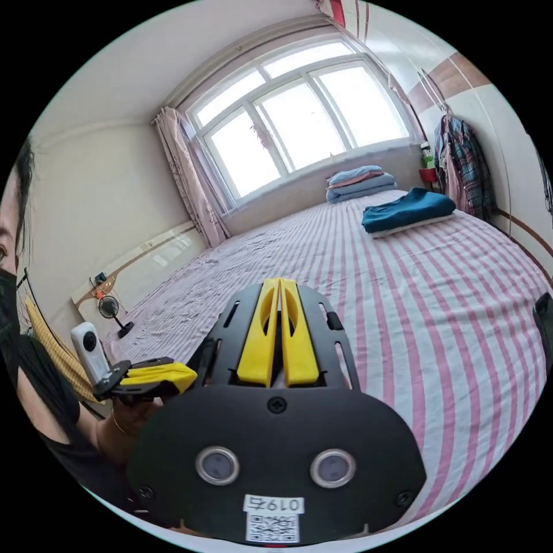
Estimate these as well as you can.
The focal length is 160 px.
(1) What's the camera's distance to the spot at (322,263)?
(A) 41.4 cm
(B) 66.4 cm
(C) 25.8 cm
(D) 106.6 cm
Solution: (B) 66.4 cm
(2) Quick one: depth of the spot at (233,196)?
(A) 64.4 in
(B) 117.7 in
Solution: (B) 117.7 in
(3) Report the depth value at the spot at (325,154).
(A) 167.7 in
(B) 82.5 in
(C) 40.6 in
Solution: (B) 82.5 in
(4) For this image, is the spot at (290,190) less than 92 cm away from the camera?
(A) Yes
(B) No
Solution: (B) No
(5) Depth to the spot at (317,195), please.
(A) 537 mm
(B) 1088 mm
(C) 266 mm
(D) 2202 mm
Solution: (D) 2202 mm
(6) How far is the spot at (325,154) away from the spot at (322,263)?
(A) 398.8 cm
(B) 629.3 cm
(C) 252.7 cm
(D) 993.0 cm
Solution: (C) 252.7 cm
